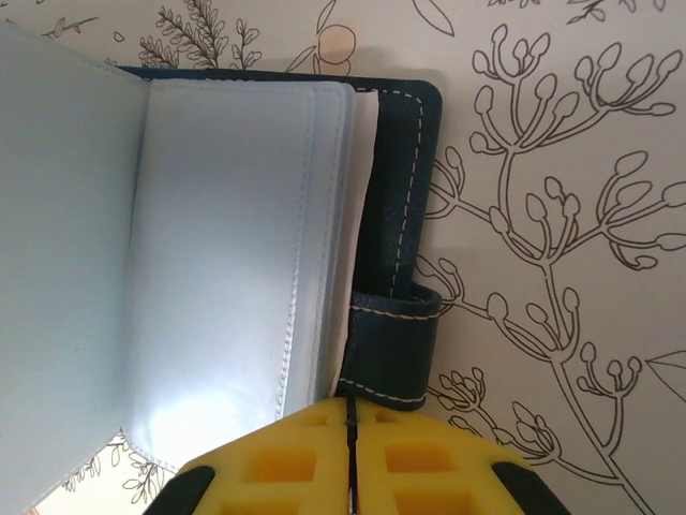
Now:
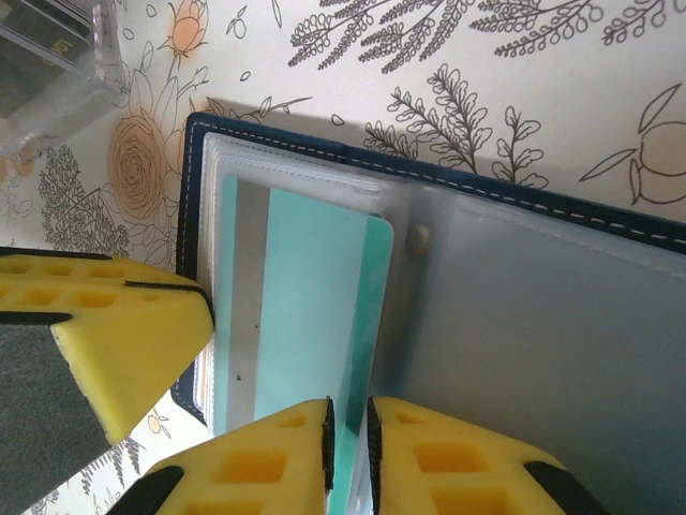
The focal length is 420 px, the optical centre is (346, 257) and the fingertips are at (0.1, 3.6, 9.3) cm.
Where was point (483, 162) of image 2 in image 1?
[224, 64]
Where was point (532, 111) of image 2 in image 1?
[253, 20]
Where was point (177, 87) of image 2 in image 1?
out of view
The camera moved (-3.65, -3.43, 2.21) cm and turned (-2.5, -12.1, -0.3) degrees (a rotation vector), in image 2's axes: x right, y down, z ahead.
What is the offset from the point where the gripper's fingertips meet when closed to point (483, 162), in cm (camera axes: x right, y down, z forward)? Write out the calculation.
In image 1: (224, 64)
Lens distortion: small
Corrected for the turn = (224, 64) rotated by (2.5, 12.1, 0.3) degrees = (315, 49)
Parallax in x = 315 - 483 = -168 px
Pixels from centre = 315 - 346 = -31 px
Depth = (focal length * move right - pixels from centre * move ahead) / parallax = (420 * (-3.65) - (-31) * 2.21) / (-168) = (-1533 - (-68.51)) / (-168) = -1464.49 / (-168) = 8.7 cm
Right of the camera = (x - centre x) * depth / focal length = (483 - 346) * 8.7 / 420 = 2.8 cm
Down from the camera = (y - centre y) * depth / focal length = (162 - 257) * 8.7 / 420 = -2.0 cm
Offset = (right, down, depth) - fingertips = (2.8, -2.0, 8.7) - (0.1, 3.6, 9.3) = (2.7, -5.6, -0.6) cm
Between the fingers? no
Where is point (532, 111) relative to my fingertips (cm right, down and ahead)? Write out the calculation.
In image 1: (253, 20)
Lens distortion: small
Corrected for the turn = (253, 20) rotated by (2.5, 12.1, 0.3) degrees = (343, 1)
Parallax in x = 343 - 532 = -189 px
Pixels from centre = 343 - 346 = -3 px
Depth = (focal length * move right - pixels from centre * move ahead) / parallax = (420 * (-3.65) - (-3) * 2.21) / (-189) = (-1533 - (-6.63)) / (-189) = -1526.37 / (-189) = 8.1 cm
Right of the camera = (x - centre x) * depth / focal length = (532 - 346) * 8.1 / 420 = 3.6 cm
Down from the camera = (y - centre y) * depth / focal length = (111 - 257) * 8.1 / 420 = -2.8 cm
Offset = (right, down, depth) - fingertips = (3.6, -2.8, 8.1) - (0.1, 3.6, 9.3) = (3.5, -6.4, -1.2) cm
Between the fingers? no
